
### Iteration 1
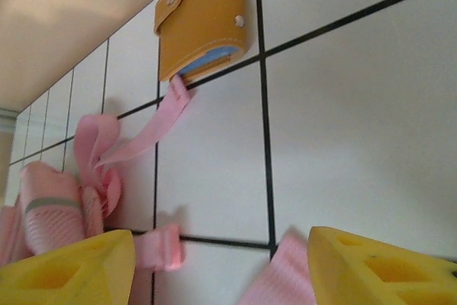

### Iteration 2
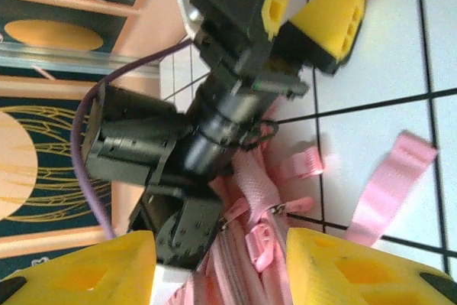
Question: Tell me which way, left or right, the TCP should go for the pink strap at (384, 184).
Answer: right

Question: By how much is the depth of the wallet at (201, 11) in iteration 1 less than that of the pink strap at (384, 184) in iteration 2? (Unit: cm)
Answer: 3.6 cm

